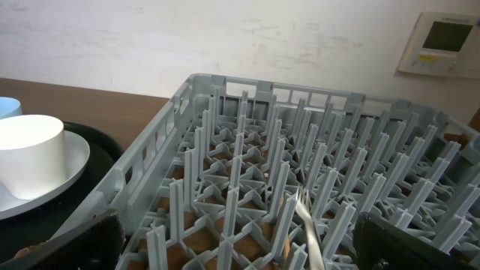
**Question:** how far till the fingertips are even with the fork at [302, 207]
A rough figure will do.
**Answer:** The fork at [302, 207]: 168 mm.

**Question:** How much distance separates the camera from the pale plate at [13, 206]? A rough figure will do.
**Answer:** Approximately 262 mm.

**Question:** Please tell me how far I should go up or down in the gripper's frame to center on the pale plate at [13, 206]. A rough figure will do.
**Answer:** Move 109 mm down.

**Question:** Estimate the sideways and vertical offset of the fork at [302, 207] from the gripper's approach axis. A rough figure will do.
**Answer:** Shift 80 mm right and 139 mm down.

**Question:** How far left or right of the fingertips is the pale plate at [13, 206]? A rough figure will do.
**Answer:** From here, 244 mm left.

